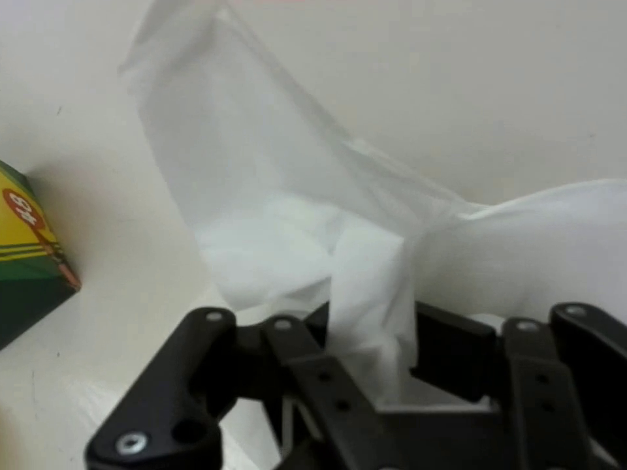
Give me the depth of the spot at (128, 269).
Its depth is about 7.6in.
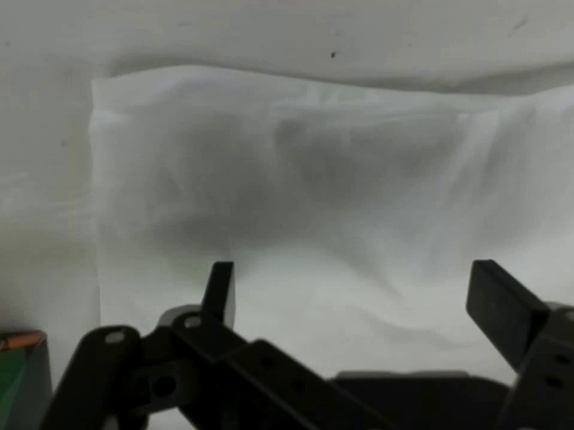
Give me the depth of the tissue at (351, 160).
Its depth is about 6.2in.
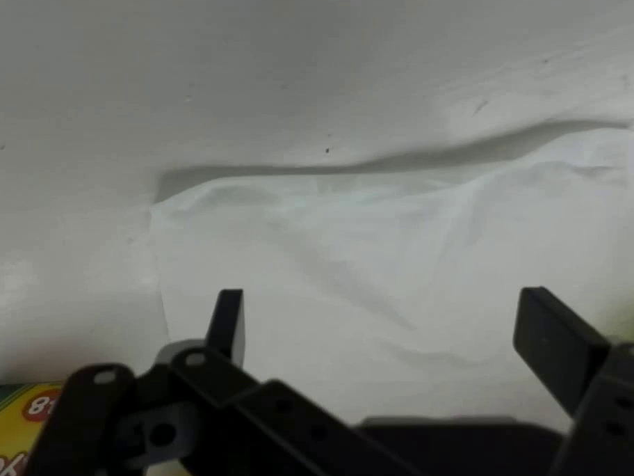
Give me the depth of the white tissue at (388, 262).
Its depth is about 9.1in.
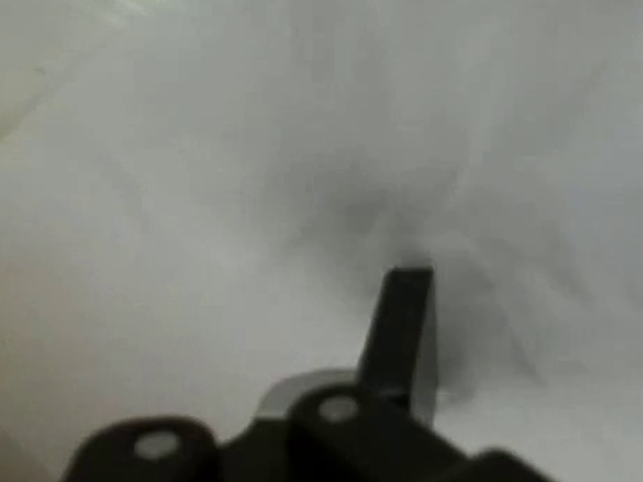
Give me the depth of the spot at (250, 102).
Its depth is about 6.1in.
